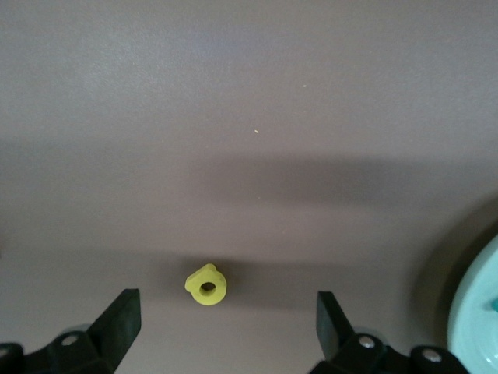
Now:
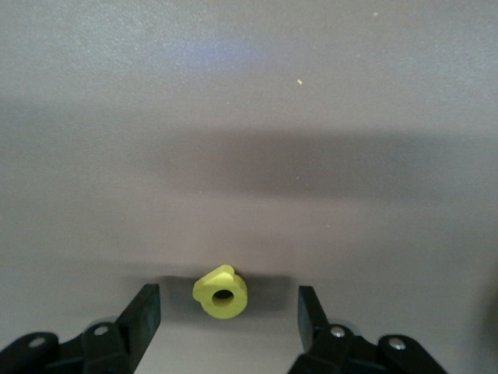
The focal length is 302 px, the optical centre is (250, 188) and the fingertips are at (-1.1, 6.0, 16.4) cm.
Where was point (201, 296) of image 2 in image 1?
[191, 288]
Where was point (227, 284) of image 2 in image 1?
[211, 278]
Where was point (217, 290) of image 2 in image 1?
[203, 283]
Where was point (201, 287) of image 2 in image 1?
[191, 281]
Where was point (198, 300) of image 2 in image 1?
[188, 290]
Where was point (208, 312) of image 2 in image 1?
[196, 299]
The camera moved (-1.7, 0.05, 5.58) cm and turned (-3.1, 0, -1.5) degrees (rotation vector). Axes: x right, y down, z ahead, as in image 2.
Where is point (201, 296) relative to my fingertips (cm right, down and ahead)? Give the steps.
In image 1: (191, 288)
Lens distortion: small
Without the rotation = (191, 288) rotated by (3.1, 0, 1.5) degrees = (190, 269)
Parallax in y = 269 − 296 = -27 px
Pixels from centre = 269 − 188 = 81 px
Depth = (focal length × move down − pixels from centre × move ahead) ÷ parallax = (302 × 0.05 − 81 × 5.58) ÷ (-27) = (15.1 − 451.98) ÷ (-27) = -436.88 ÷ (-27) = 16.2 cm
Right of the camera = (x − centre x) × depth ÷ focal length = (201 − 250) × 16.2 ÷ 302 = -2.6 cm
Down from the camera = (y − centre y) × depth ÷ focal length = (296 − 188) × 16.2 ÷ 302 = 5.8 cm
From the fingertips = (right, down, depth) − fingertips = (-2.6, 5.8, 16.2) − (-1.1, 6.0, 16.4) = (-1.5, -0.2, -0.2) cm
Between the fingers? yes
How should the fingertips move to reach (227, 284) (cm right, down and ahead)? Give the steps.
In image 1: (211, 278)
Lens distortion: small
Without the rotation = (211, 278) rotated by (3.1, 0, 1.5) degrees = (209, 259)
Parallax in y = 259 − 284 = -25 px
Pixels from centre = 259 − 188 = 71 px
Depth = (focal length × move down − pixels from centre × move ahead) ÷ parallax = (302 × 0.05 − 71 × 5.58) ÷ (-25) = (15.1 − 396.18) ÷ (-25) = -381.08 ÷ (-25) = 15.2 cm
Right of the camera = (x − centre x) × depth ÷ focal length = (227 − 250) × 15.2 ÷ 302 = -1.2 cm
Down from the camera = (y − centre y) × depth ÷ focal length = (284 − 188) × 15.2 ÷ 302 = 4.8 cm
From the fingertips = (right, down, depth) − fingertips = (-1.2, 4.8, 15.2) − (-1.1, 6.0, 16.4) = (-0.1, -1.2, -1.2) cm
Between the fingers? maybe
